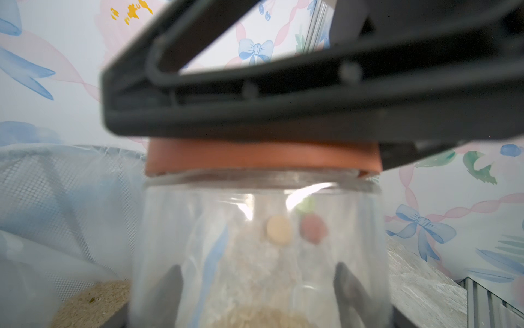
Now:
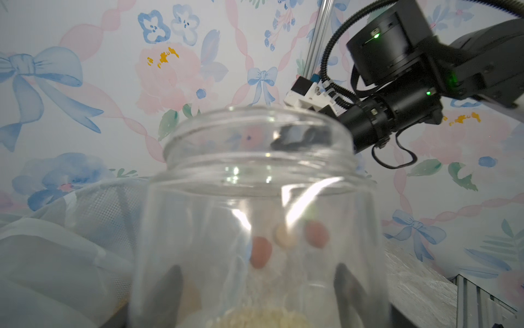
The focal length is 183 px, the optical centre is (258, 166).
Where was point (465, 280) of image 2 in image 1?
[475, 283]
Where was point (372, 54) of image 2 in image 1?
moved
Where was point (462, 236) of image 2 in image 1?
[474, 234]
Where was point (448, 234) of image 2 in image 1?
[458, 232]
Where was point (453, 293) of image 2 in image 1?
[462, 298]
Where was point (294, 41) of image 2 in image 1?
[293, 11]
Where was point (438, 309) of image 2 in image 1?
[447, 316]
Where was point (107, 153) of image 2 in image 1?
[66, 126]
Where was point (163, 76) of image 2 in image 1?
[134, 35]
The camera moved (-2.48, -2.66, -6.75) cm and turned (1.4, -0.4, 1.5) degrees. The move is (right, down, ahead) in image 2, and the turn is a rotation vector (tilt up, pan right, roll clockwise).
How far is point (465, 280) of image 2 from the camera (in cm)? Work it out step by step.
In image 1: (475, 283)
Lens distortion: small, but non-square pixels can throw off triangulation
Estimated depth ≈ 56.5 cm
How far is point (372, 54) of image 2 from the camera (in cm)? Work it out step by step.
In image 1: it moved, so can't triangulate
Estimated depth ≈ 21.4 cm
